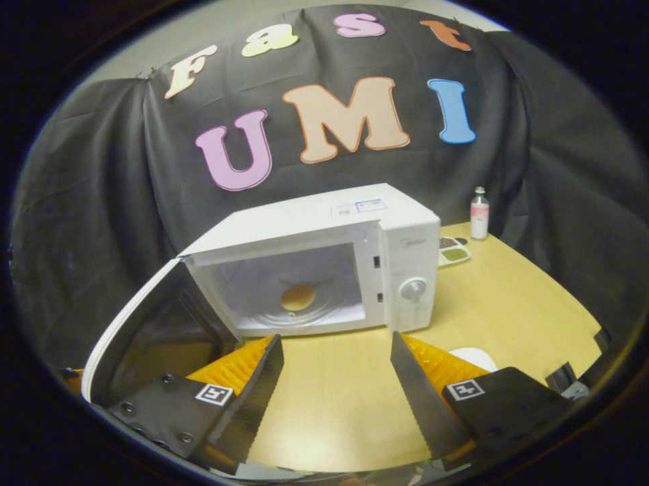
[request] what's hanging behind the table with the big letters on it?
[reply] a black curtain
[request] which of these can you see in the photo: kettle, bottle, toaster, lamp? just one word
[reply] bottle
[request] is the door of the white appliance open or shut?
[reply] the door is wide open.
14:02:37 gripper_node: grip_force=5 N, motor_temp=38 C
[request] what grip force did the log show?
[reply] 5 N
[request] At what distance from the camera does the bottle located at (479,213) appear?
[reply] 0.540 m
